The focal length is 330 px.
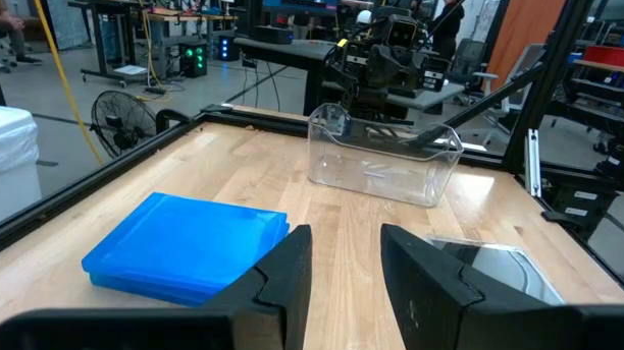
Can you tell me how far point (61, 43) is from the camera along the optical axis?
4738mm

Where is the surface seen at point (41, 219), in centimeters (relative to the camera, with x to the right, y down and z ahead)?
(-33.4, 5.5, 40.4)

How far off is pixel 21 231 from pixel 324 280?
0.357 m

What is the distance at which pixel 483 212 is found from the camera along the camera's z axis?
0.568 metres

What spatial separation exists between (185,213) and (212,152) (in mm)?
276

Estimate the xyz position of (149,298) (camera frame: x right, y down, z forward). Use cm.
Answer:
(-16.0, 12.2, 32.3)

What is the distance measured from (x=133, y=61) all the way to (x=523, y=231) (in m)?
5.166

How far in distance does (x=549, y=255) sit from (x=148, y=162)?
66.1 cm

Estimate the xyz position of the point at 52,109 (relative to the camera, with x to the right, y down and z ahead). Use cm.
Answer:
(-252.1, -63.9, 318.9)

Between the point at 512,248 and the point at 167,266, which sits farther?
the point at 512,248

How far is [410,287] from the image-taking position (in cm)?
8.2

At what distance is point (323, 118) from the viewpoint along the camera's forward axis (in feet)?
1.848

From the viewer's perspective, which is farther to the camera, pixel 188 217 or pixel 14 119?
pixel 14 119

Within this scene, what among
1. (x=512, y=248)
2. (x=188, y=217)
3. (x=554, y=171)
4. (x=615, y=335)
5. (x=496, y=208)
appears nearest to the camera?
(x=615, y=335)

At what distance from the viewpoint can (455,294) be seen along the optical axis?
0.203ft

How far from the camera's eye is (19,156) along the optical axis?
131.7cm

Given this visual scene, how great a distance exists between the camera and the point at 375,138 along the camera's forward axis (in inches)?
21.24

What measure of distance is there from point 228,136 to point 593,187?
834 mm

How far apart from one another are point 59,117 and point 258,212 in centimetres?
350.1

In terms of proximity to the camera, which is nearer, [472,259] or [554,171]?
[472,259]

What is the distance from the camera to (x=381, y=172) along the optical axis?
547 millimetres

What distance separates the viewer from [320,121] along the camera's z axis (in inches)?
21.88

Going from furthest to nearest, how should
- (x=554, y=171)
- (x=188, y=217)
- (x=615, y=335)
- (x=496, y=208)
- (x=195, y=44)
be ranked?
(x=195, y=44), (x=554, y=171), (x=496, y=208), (x=188, y=217), (x=615, y=335)
